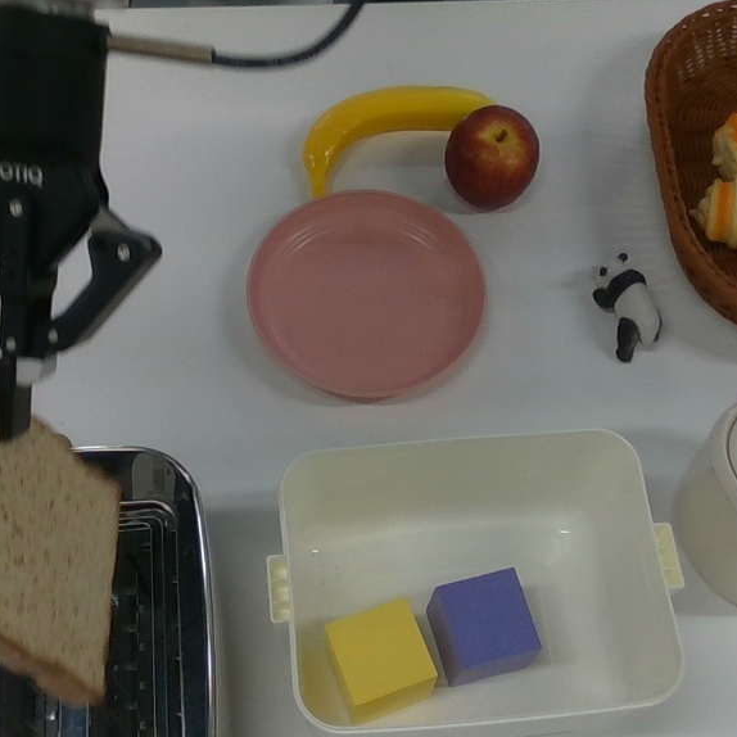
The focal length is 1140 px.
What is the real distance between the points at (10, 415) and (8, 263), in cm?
6.7
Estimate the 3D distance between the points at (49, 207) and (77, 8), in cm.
7.6
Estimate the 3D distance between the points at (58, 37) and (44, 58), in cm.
0.9
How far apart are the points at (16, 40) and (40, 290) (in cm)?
10.1
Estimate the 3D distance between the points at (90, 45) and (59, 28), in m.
0.016
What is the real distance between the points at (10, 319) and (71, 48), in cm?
11.1
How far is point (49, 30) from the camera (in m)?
0.423
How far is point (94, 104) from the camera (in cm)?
45.0
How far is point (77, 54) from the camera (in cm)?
43.6
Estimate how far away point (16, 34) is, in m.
0.419
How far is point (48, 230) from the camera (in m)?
0.459
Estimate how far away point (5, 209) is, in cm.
45.1
